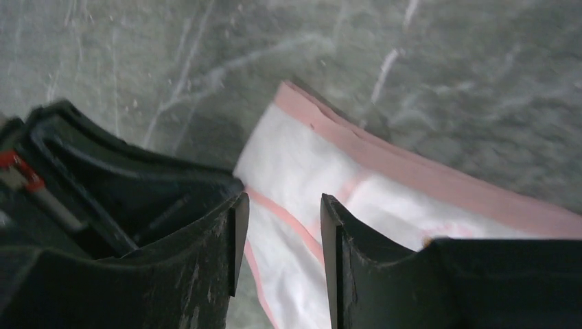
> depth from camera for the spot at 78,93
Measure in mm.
Around 294 mm
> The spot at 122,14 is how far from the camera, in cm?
Around 24.1 cm
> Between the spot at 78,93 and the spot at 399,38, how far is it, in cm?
Around 30.4 cm
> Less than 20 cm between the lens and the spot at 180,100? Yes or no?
No
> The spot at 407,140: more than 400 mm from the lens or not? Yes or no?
No
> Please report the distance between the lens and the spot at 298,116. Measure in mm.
Around 198 mm
